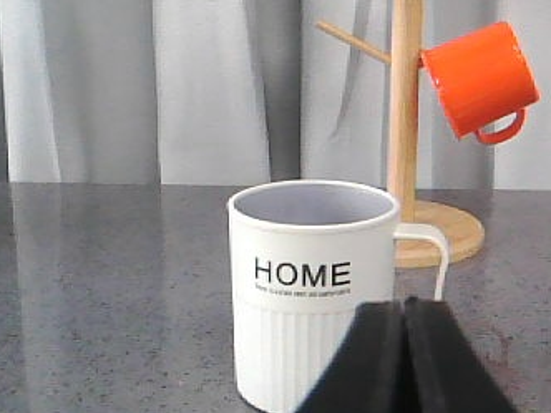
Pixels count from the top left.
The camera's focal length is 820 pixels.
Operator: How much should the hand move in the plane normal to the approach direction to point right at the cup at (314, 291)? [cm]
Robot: Left: 4.3 cm and down: 11.1 cm.
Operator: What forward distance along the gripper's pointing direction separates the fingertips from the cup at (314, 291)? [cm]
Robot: 22.4 cm.
